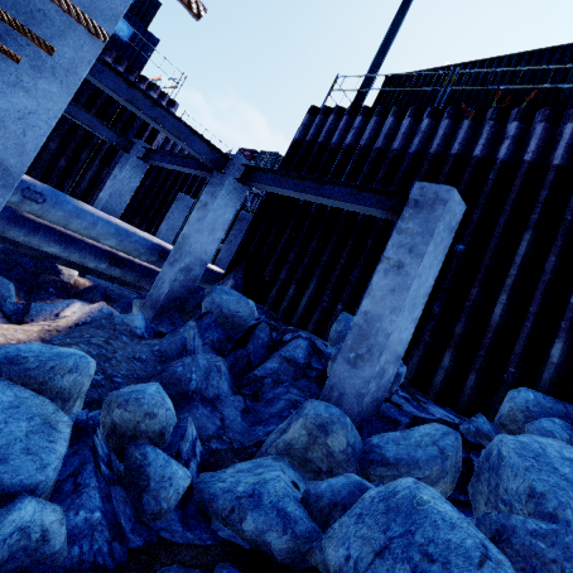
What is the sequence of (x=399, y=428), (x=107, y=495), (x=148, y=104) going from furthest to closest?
(x=148, y=104), (x=399, y=428), (x=107, y=495)

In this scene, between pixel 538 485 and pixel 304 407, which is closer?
pixel 538 485

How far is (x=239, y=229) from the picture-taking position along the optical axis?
52.2ft

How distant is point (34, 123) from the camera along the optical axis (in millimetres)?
2039

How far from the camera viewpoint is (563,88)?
824cm

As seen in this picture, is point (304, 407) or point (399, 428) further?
point (399, 428)

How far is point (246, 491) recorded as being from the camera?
349 centimetres

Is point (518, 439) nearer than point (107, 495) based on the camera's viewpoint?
No

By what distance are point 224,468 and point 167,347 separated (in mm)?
2513

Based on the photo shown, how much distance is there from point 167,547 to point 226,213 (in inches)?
272

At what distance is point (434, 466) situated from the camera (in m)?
4.09

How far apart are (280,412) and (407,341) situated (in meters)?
1.98

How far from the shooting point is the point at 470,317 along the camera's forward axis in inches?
282

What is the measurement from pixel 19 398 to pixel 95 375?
6.96 ft

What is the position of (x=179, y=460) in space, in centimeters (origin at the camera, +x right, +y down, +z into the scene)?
(-90, 146, 373)

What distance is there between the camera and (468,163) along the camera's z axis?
802cm

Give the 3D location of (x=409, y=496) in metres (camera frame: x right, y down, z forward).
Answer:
(0.85, 1.41, 2.87)

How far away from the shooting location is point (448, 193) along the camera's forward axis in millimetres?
5420

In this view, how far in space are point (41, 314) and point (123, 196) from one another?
560cm

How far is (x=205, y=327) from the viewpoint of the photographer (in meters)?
7.86

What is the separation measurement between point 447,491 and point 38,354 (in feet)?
13.2

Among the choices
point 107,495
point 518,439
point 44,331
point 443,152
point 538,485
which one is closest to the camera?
point 107,495

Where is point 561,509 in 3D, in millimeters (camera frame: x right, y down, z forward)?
(2130, 1700, 3200)
